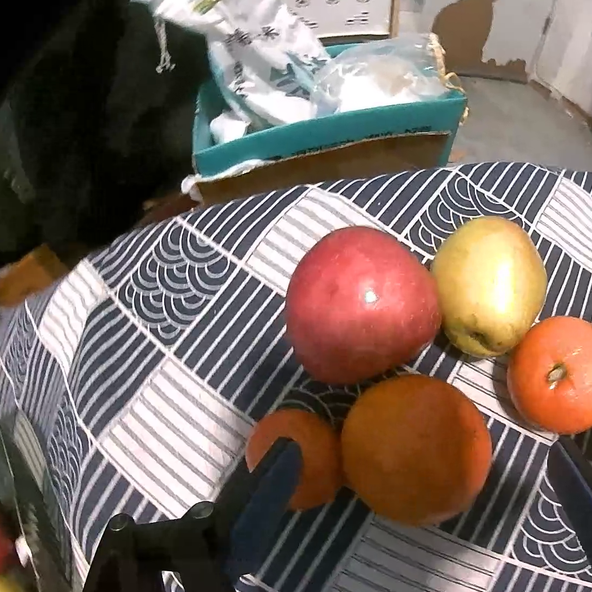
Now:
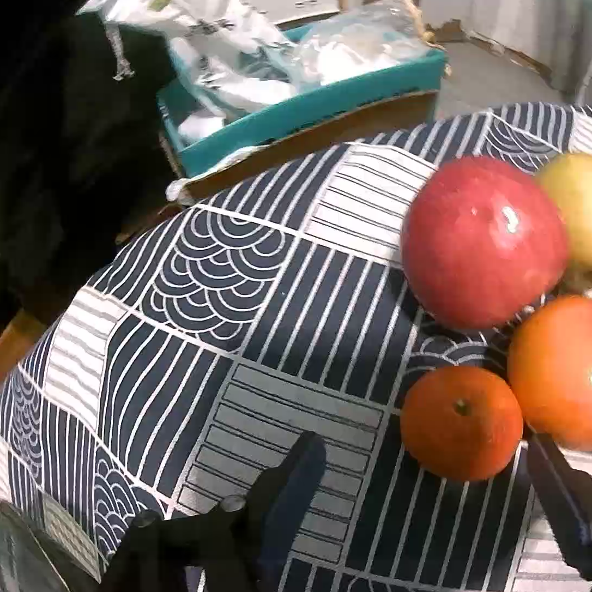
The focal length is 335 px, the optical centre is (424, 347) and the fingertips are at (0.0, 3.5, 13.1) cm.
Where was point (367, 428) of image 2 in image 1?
[238, 436]
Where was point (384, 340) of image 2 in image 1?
[275, 371]
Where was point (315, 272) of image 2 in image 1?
[243, 299]
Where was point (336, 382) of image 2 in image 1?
[228, 394]
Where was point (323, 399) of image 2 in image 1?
[216, 404]
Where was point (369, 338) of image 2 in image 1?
[264, 365]
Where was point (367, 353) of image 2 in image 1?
[258, 377]
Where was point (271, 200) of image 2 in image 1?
[229, 228]
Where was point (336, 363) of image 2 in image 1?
[233, 378]
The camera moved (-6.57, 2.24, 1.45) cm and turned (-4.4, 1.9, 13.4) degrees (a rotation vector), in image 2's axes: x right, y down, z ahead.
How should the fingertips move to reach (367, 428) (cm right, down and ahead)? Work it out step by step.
In image 1: (238, 436)
Lens distortion: too large to triangulate
Depth by eye ≈ 13.8 cm
Right of the camera ≈ -2.4 cm
Down from the camera ≈ 3.5 cm
Offset = (right, down, depth) - fingertips = (-2.4, 3.5, 13.8) - (0.0, 3.5, 13.1) = (-2.4, 0.0, 0.7) cm
Between the fingers? maybe
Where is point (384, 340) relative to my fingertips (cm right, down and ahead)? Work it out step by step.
In image 1: (275, 371)
Lens distortion: too large to triangulate
Depth by eye ≈ 15.5 cm
Right of the camera = (x - centre x) * depth / focal length = (384 - 424) * 15.5 / 335 = -1.9 cm
Down from the camera = (y - centre y) * depth / focal length = (340 - 347) * 15.5 / 335 = -0.3 cm
Offset = (right, down, depth) - fingertips = (-1.9, -0.3, 15.5) - (0.0, 3.5, 13.1) = (-1.9, -3.8, 2.4) cm
Between the fingers? no
